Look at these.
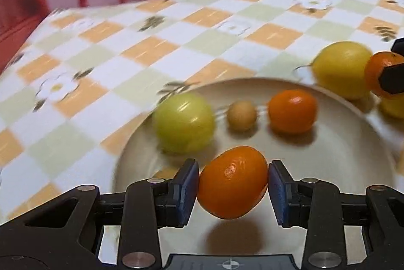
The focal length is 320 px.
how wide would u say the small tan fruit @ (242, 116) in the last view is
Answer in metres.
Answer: 0.025
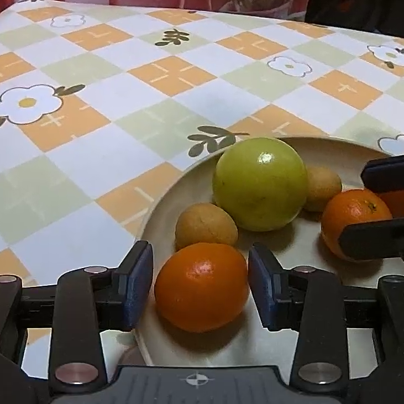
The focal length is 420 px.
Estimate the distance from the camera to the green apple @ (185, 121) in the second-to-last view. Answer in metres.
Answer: 0.225
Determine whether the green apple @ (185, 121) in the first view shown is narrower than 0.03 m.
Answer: no
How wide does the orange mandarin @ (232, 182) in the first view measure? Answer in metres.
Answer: 0.040
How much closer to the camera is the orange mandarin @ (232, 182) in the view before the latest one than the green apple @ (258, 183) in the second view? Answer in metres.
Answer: 0.042
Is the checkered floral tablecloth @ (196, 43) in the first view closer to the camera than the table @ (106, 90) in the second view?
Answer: no
